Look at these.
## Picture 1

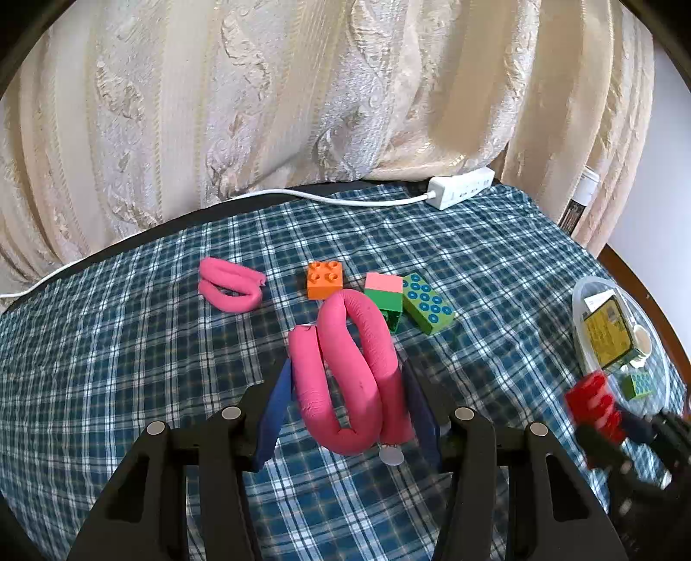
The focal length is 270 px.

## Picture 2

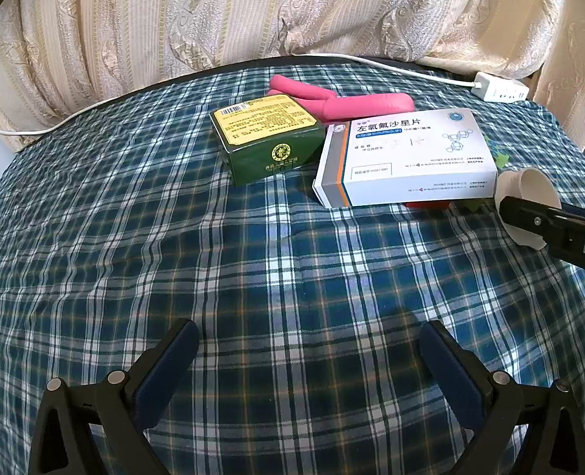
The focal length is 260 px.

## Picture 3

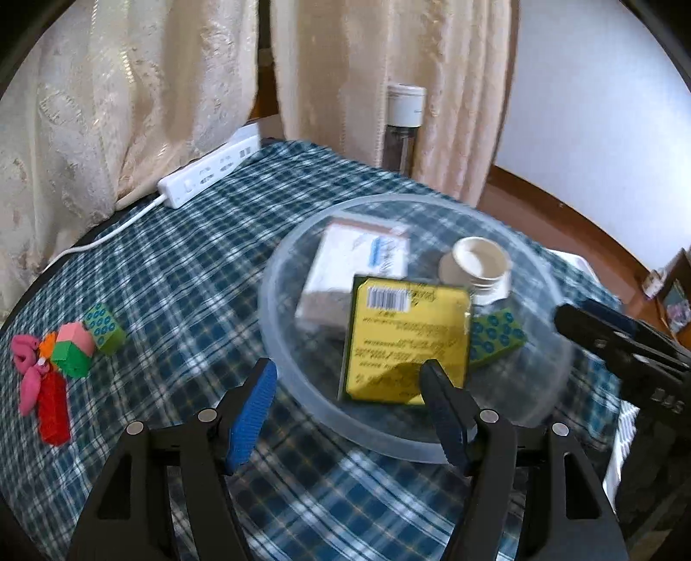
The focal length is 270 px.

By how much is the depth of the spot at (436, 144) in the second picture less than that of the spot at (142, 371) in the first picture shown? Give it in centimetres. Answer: 6.0
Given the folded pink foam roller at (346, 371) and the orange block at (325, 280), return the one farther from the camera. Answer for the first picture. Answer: orange block
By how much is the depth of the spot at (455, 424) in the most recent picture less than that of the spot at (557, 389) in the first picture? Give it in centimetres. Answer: 10.6
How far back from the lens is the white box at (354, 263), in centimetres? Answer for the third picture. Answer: 18.6
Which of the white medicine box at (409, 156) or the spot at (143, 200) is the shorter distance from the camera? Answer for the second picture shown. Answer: white medicine box at (409, 156)
